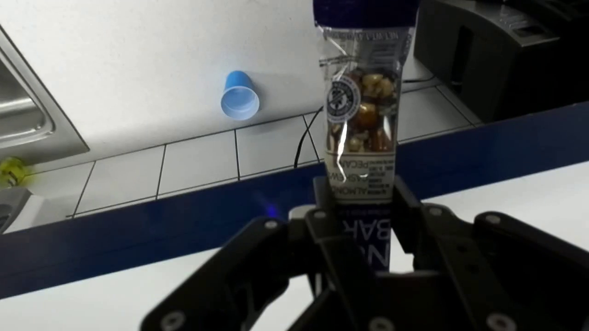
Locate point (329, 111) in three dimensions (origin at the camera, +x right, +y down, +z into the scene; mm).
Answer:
(14, -22, 144)

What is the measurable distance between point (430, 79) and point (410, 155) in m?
0.775

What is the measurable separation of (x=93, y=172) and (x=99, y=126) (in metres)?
0.132

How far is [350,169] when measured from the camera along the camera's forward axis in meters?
0.147

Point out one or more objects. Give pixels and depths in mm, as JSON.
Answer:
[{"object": "nut bar", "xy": [361, 115], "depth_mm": 140}]

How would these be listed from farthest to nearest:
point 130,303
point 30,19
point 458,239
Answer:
point 30,19, point 130,303, point 458,239

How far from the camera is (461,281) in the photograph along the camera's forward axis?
0.082 metres

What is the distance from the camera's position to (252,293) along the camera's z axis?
106 mm

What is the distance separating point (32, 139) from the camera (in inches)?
34.88

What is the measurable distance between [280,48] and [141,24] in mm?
317

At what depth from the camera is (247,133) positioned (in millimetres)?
969

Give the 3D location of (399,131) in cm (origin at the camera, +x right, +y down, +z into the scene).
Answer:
(27.6, -8.1, 91.0)

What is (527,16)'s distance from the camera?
609mm

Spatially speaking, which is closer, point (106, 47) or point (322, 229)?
point (322, 229)

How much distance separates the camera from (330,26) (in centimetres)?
13.3

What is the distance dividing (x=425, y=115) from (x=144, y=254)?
845 mm

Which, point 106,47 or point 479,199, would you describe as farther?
point 106,47

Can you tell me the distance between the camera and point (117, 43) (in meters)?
0.767
